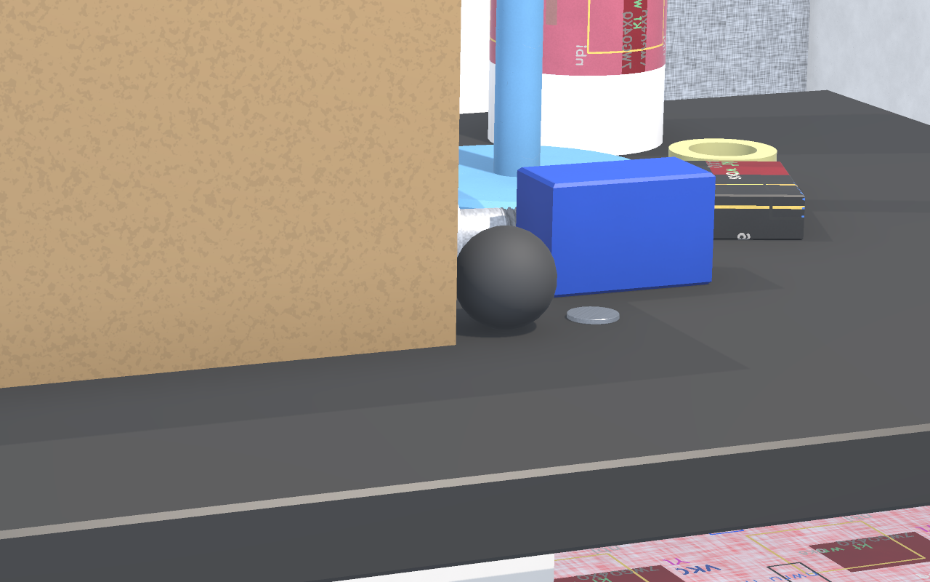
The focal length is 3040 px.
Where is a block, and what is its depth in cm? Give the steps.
Position in the image: (621, 222)
Edge pixels: (612, 160), (621, 291)
Size in pixels = √((621 - 612)² + (291 - 160)²) = 131 px
Real size ≈ 5.5 cm
Distance = focal length × real size / size in pixels = 3040 × 5.5 / 131 = 127.6 cm
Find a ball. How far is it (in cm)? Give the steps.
Position in the image: (506, 277)
Edge pixels: (506, 225), (506, 329)
Size in pixels = 329 - 225 = 104 px
Real size ≈ 3.9 cm
Distance = focal length × real size / size in pixels = 3040 × 3.9 / 104 = 114.0 cm
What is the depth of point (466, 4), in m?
1.971
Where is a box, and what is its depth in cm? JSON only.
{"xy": [755, 201], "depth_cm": 131.2}
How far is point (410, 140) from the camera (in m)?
1.114
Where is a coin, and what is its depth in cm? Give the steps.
Position in the image: (593, 315)
Edge pixels: (567, 315), (618, 315)
Size in pixels = 618 - 567 = 51 px
Real size ≈ 2.0 cm
Distance = focal length × real size / size in pixels = 3040 × 2.0 / 51 = 119.2 cm
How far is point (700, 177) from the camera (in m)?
1.224
